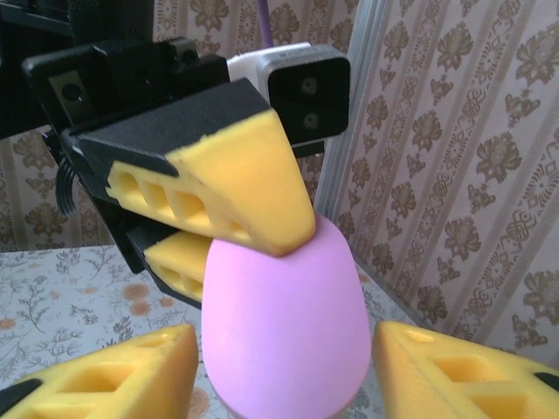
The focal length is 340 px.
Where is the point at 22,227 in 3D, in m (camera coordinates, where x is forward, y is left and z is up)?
(0.636, 0.490, -0.034)

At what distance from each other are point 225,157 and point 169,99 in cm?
5.7

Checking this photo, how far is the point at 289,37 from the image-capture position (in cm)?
67.0

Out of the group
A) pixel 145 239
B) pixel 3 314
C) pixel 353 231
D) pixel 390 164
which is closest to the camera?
pixel 145 239

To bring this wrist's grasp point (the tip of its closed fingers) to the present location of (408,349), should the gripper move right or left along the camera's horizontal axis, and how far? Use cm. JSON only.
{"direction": "right", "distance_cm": 2.6}

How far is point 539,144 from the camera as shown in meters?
0.438

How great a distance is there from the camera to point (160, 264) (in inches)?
4.83

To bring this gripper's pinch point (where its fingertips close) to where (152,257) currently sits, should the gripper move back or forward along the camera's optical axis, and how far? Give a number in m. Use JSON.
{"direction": "forward", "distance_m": 0.031}

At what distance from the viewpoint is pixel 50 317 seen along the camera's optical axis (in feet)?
1.533

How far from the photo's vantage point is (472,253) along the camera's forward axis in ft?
1.736

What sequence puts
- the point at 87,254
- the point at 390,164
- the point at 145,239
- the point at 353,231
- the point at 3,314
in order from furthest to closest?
the point at 353,231, the point at 390,164, the point at 87,254, the point at 3,314, the point at 145,239

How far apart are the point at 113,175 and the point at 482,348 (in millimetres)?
106

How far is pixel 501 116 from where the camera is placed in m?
0.481

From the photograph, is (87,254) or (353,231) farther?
(353,231)

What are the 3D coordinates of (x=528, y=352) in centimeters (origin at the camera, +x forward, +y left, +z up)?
(45.3, -33.2, -19.2)

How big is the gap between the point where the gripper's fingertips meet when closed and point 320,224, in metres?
0.033

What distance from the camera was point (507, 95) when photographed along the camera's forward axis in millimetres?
474

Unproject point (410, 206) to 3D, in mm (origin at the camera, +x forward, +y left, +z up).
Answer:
(644, -242, 5)

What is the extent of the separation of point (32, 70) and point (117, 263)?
0.549m

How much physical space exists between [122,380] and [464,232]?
0.569 meters

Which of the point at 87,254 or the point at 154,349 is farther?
the point at 87,254

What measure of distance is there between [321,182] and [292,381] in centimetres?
79.0

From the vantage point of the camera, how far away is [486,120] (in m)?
0.501

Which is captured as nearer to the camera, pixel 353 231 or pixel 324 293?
pixel 324 293

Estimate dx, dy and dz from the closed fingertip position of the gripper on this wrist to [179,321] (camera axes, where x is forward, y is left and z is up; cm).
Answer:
(40.6, 15.2, -13.0)

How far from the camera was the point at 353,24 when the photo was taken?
0.708 metres

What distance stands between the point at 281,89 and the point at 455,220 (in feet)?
1.621
